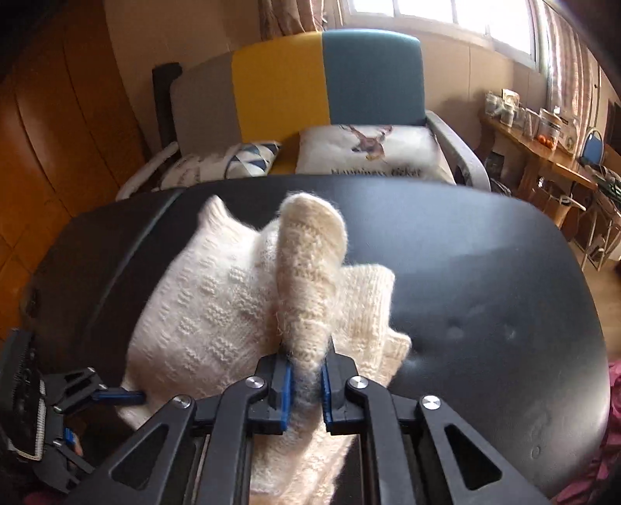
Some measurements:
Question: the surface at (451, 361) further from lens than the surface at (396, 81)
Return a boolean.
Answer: false

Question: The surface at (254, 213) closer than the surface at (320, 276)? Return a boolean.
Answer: false

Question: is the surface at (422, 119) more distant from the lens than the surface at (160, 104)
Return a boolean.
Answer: false

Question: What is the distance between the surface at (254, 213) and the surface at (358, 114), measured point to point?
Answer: Around 0.661 m.

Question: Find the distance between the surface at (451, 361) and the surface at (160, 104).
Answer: About 1.465 m, straight-line.

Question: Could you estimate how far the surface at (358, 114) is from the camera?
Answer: Estimated at 0.732 m.

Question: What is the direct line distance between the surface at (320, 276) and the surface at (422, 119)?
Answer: roughly 0.924 m

